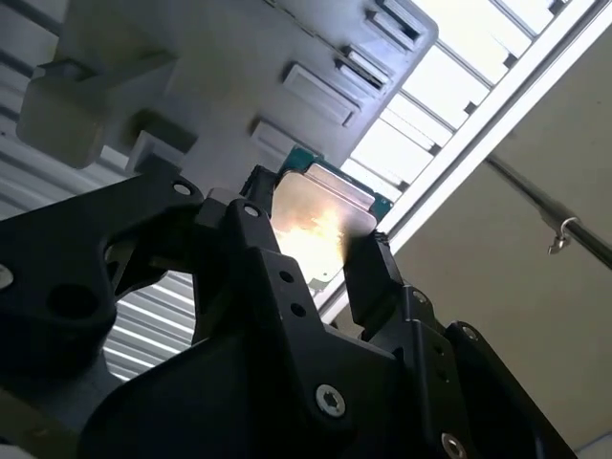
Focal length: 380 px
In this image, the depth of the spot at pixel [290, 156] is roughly 13.3 cm.
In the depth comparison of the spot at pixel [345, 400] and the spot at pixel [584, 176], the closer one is the spot at pixel [345, 400].
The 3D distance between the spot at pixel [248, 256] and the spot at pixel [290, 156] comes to 5.5 cm.
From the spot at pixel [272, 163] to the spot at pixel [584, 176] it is 130.5 cm.
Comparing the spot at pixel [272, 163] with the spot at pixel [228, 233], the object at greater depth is the spot at pixel [272, 163].
